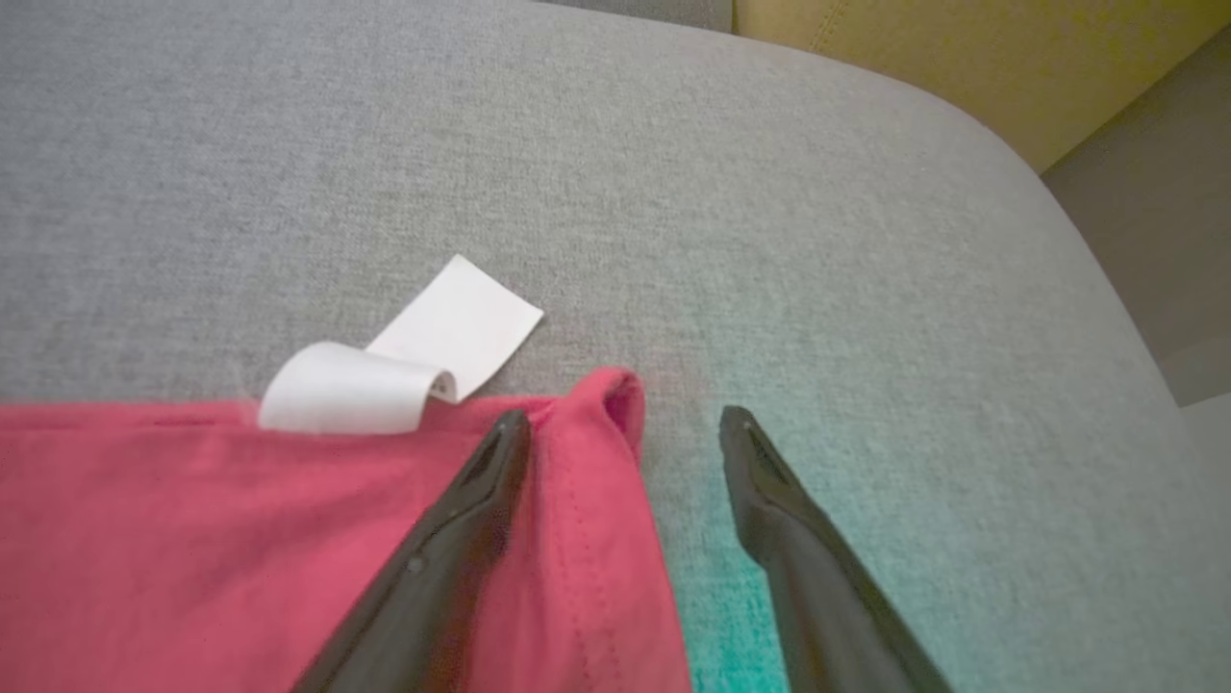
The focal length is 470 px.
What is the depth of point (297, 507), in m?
0.082
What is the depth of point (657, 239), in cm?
13.6
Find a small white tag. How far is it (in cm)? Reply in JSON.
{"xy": [404, 370], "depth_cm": 8.8}
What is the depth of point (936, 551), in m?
0.115
